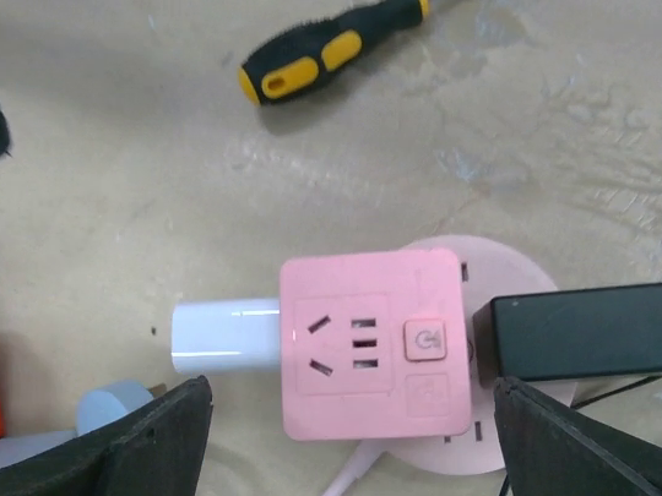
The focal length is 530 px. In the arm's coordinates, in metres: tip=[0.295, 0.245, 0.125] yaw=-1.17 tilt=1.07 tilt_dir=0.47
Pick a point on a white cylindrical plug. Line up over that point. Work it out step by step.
White cylindrical plug: at (224, 330)
Spot straight below the gripper: (360, 399)
Offset right in the image ≈ -0.050 m
Offset up in the image ≈ 0.026 m
Image right, in the arm's axes = (cos(yaw), sin(yaw)) = (cos(-1.17), sin(-1.17)) = (0.390, -0.921)
Image up, in the arm's axes = (-sin(yaw), cos(yaw)) = (0.921, 0.390)
Move = offset right × image right + offset up × image up = -0.050 × (0.390, -0.921) + 0.026 × (0.921, 0.390) = (0.004, 0.056) m
New position = tip + move = (0.295, 0.245) + (0.004, 0.056) = (0.299, 0.301) m
Distance to move = √(0.004² + 0.056²) = 0.056 m
Lined up before the move (within 0.02 m)? 0.056 ≥ 0.02, so no
